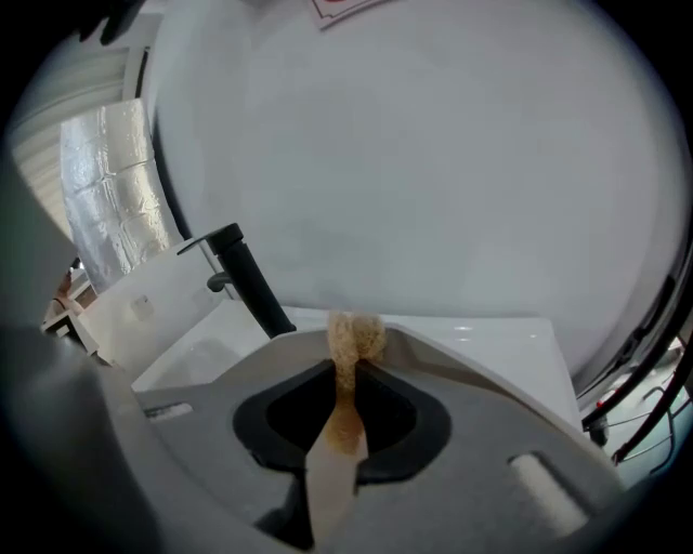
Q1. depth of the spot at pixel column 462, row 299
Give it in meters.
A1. Somewhere near 0.161 m.

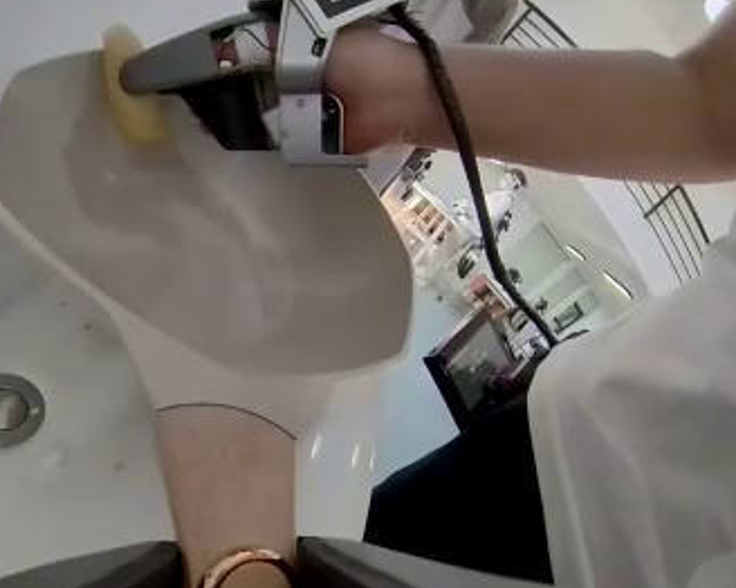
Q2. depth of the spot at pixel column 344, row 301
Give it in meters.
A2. Somewhere near 0.292 m.

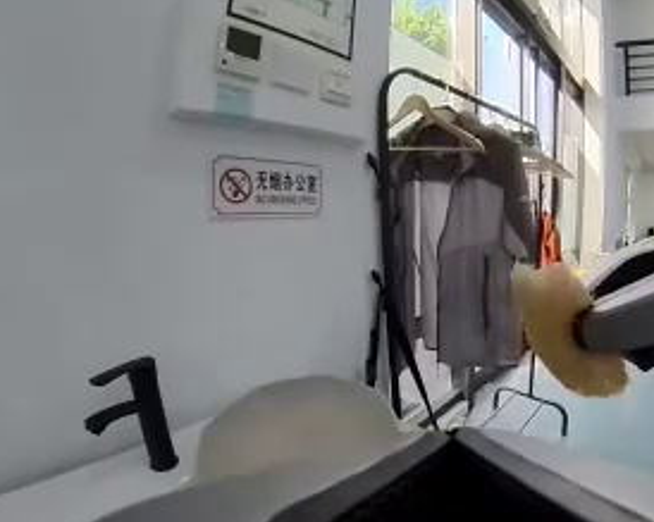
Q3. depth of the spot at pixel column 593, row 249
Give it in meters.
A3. Somewhere near 3.161 m.

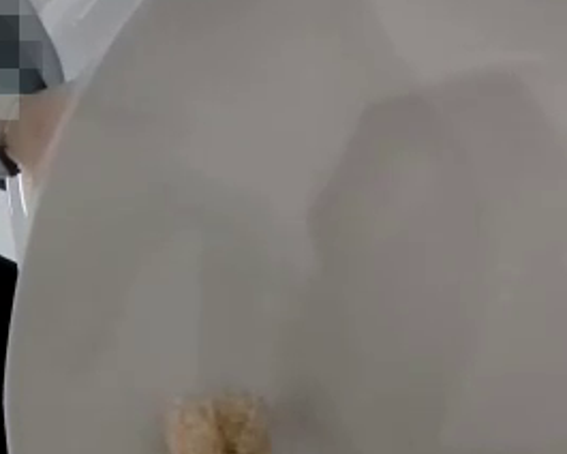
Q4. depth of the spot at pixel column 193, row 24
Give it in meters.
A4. Somewhere near 0.133 m.

